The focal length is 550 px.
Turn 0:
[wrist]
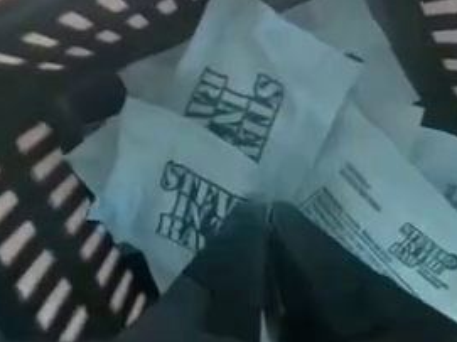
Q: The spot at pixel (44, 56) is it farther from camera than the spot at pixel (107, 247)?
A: No.
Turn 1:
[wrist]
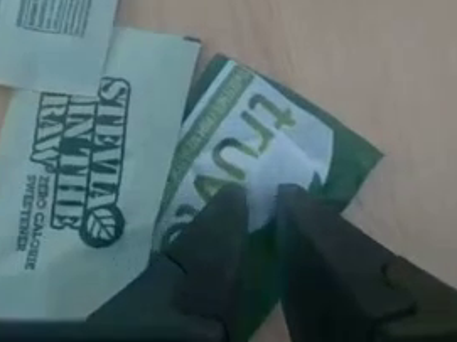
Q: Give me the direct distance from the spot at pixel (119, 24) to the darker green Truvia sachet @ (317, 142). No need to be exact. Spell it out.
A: Five centimetres.
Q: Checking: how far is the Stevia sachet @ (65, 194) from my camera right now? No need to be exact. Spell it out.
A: Ten centimetres.
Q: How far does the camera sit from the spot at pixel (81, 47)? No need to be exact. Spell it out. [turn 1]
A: Ten centimetres.
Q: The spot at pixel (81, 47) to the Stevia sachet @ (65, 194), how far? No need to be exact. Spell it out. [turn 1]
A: Three centimetres.
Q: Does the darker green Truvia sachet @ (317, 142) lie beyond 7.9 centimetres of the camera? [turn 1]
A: Yes.
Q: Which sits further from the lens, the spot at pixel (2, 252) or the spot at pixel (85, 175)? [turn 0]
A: The spot at pixel (85, 175).
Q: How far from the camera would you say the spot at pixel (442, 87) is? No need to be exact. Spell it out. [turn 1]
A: Eleven centimetres.
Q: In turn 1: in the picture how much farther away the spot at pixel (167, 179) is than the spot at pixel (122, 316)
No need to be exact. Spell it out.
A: Four centimetres.
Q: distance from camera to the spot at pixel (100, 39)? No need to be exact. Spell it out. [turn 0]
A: Eleven centimetres.
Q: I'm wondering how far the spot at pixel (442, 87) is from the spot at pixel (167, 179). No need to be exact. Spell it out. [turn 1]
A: Six centimetres.
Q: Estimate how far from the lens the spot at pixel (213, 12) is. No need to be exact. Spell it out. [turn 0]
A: Eleven centimetres.
